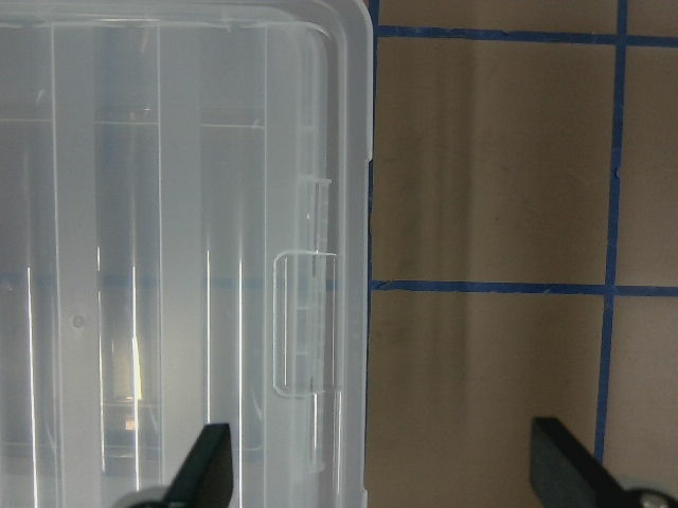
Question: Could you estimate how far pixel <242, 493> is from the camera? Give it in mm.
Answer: Approximately 478 mm.

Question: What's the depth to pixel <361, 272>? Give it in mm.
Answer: Approximately 290 mm.

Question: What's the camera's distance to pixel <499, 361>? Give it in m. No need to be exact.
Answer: Approximately 0.48 m.

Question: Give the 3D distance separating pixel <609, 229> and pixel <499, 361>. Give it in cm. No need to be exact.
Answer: Approximately 17 cm.

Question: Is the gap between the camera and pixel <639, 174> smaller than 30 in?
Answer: Yes.

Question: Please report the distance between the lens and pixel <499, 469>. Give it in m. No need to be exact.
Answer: Approximately 0.49 m.

